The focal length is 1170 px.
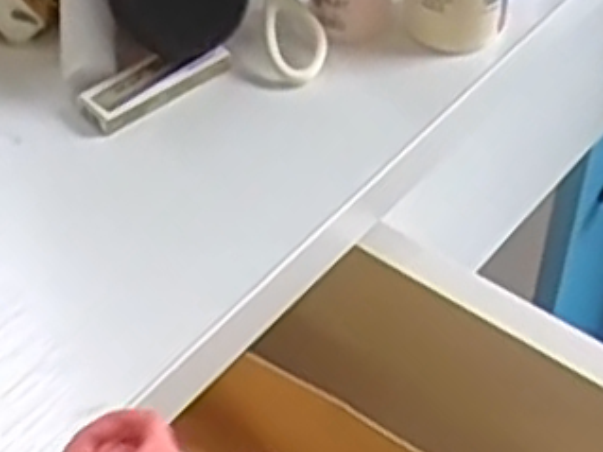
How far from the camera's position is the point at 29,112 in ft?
1.50

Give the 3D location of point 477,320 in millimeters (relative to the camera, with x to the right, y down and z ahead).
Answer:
(67, 36, 451)

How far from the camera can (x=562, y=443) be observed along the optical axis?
18.15 inches

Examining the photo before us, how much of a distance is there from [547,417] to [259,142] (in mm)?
154

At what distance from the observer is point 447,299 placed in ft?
1.50

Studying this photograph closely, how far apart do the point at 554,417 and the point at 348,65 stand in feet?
0.53

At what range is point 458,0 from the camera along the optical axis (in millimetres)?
463

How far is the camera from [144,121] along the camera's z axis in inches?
17.63

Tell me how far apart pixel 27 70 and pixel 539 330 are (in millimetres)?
228

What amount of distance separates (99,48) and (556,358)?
0.21m

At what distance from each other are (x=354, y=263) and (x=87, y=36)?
0.14m

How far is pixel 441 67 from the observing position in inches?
18.61

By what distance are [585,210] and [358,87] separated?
407mm

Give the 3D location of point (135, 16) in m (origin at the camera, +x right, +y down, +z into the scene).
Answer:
(-0.063, -0.080, 0.444)

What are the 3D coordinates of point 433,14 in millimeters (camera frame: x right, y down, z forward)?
(53, -85, 469)

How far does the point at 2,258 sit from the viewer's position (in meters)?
0.43

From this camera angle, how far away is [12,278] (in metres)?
0.43

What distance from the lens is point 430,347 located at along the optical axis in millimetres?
479
